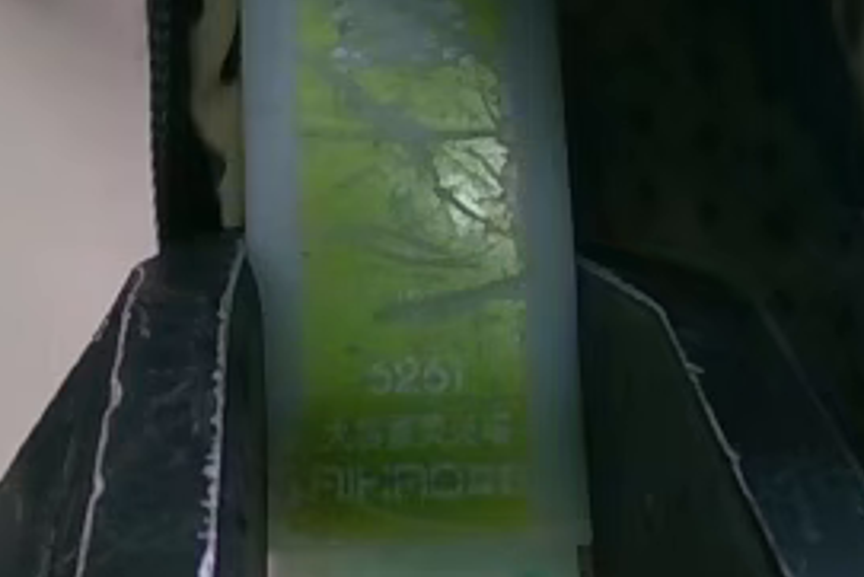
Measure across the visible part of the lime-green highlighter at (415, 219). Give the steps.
Real span ≈ 2.3 cm
Endpoints: (246, 228), (568, 211)
Apparent span = √((568 − 246)² + (228 − 211)²) = 322 px
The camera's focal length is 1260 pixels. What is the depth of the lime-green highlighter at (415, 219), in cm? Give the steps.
Depth = focal length × real span / apparent span = 1260 × 2.3 / 322 = 9.0 cm
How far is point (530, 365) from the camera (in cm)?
8.6
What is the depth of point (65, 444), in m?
0.066
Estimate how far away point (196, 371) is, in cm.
7.2
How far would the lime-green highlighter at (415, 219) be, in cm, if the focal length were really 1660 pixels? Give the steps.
Depth = focal length × real span / apparent span = 1660 × 2.3 / 322 = 11.9 cm
